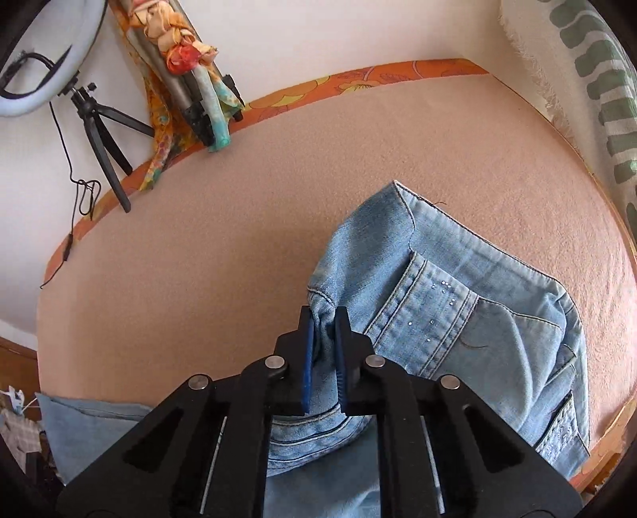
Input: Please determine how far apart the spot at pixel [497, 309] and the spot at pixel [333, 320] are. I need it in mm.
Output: 114
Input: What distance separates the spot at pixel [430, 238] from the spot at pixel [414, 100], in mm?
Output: 211
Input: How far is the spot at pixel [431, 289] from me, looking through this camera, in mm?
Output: 140
